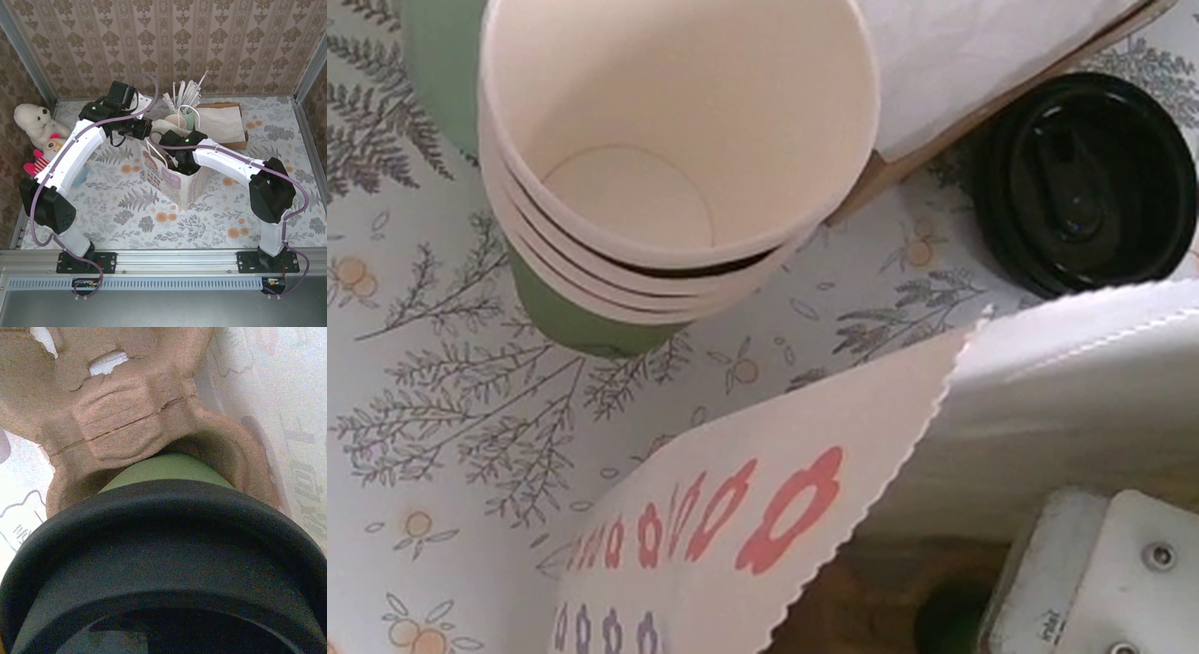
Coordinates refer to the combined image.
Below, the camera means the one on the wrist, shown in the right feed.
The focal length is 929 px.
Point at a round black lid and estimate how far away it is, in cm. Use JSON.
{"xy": [1083, 184], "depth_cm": 37.4}
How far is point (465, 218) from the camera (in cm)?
34.6
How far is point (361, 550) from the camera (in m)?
0.319
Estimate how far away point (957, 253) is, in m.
0.379
